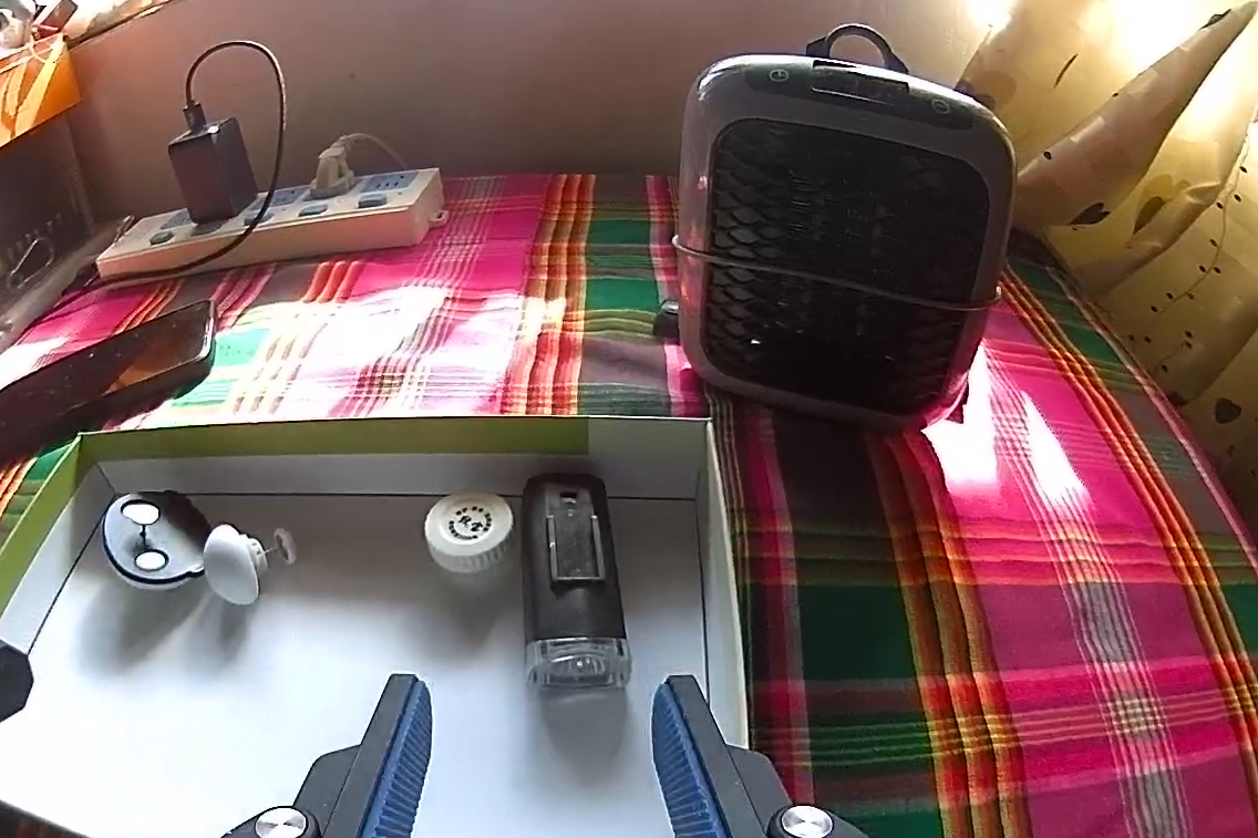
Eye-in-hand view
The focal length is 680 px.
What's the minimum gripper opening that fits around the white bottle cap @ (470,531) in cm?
roughly 2.6 centimetres
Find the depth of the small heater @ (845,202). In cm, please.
roughly 18.2 centimetres
